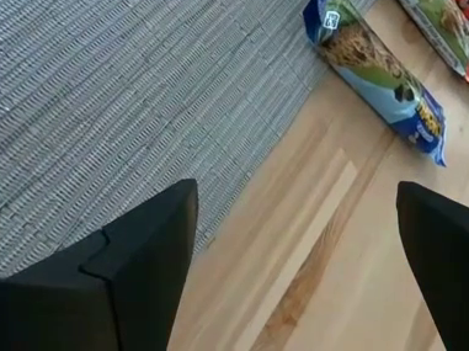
How far must the end effector move forward until its tips are level with the blue-ended bar at (376,68) (cm)? Answer in JSON.
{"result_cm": 10.3}

How far do I need to slide sideways to line up with the blue-ended bar at (376,68) (cm)? Answer in JSON. Positive means right.
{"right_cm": 4.4}

